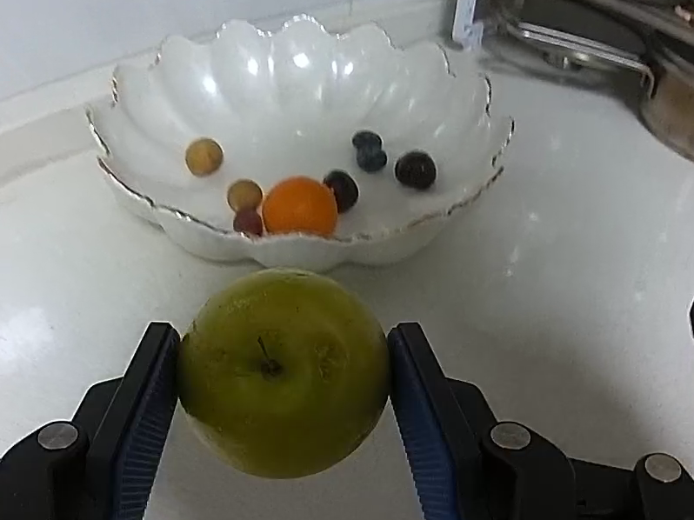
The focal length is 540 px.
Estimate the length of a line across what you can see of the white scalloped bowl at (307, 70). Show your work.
Real size ≈ 26.9 cm
Edge pixels: (89, 134), (507, 150)
Size in the image = √((507 - 89)² + (150 - 134)²) = 418 px
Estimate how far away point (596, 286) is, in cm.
31.1
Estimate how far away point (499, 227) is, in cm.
35.8
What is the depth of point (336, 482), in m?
0.224
